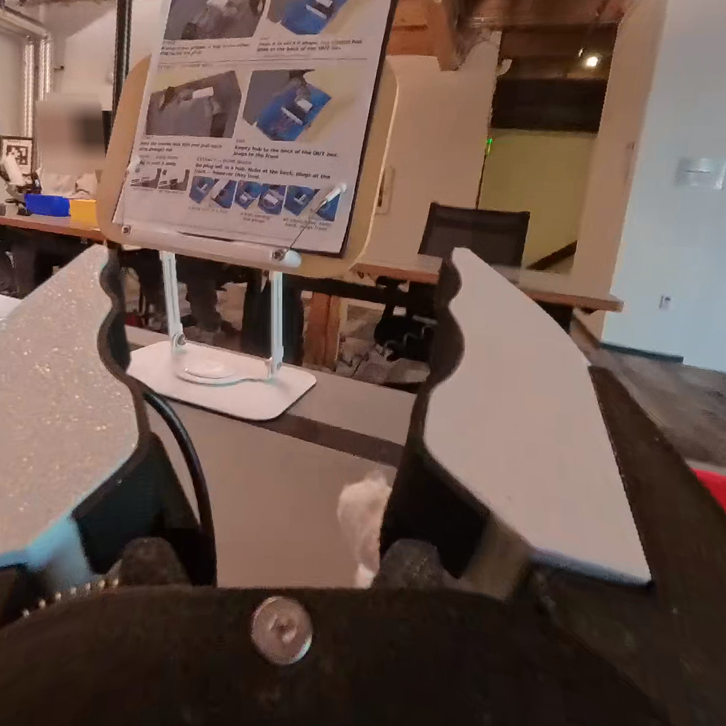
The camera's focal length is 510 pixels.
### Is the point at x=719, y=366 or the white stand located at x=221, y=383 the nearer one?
white stand located at x=221, y=383

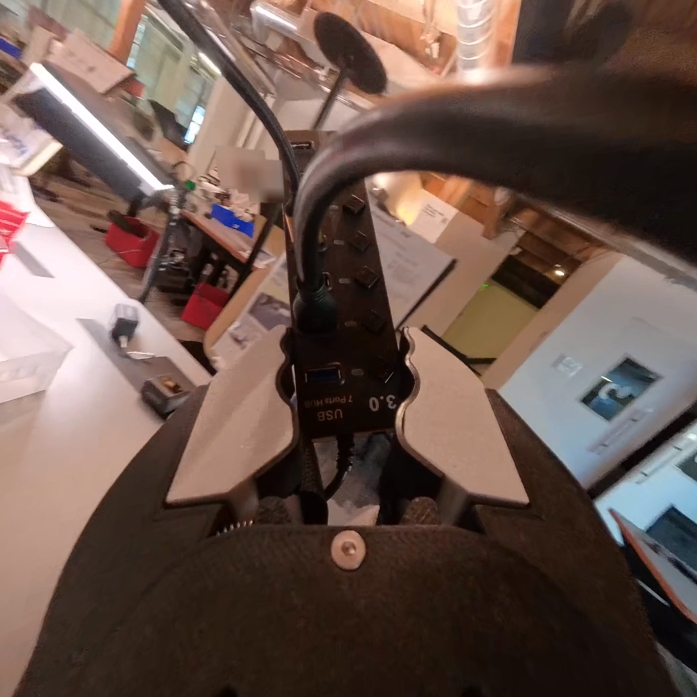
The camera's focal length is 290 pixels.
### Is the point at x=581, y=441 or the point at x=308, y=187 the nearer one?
point at x=308, y=187

